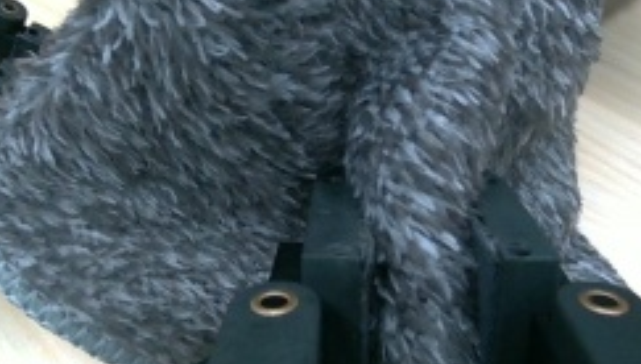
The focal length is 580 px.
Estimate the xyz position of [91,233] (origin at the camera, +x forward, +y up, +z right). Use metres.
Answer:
(0.106, -0.009, -0.041)

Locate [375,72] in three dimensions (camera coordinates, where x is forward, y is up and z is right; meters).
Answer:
(0.091, 0.018, 0.009)

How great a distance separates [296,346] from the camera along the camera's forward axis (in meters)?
0.063

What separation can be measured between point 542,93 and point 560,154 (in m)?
0.016

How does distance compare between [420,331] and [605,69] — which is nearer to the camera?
[420,331]

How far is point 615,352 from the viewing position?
0.059 meters

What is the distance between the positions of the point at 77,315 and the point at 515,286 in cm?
8.1

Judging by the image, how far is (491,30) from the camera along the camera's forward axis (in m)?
0.087

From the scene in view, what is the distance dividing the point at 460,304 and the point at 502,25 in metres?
0.044

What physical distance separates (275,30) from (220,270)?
47 millimetres

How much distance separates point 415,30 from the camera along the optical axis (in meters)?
0.090

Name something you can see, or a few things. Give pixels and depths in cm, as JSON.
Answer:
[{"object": "grey fuzzy cloth", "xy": [325, 56], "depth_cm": 9.6}]

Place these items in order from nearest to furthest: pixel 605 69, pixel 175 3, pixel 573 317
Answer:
pixel 573 317
pixel 175 3
pixel 605 69

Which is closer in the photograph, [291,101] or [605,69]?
[291,101]

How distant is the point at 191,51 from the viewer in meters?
0.091

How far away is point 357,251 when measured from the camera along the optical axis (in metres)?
0.077

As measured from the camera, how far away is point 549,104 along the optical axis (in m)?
0.095

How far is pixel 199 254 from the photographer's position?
106 millimetres
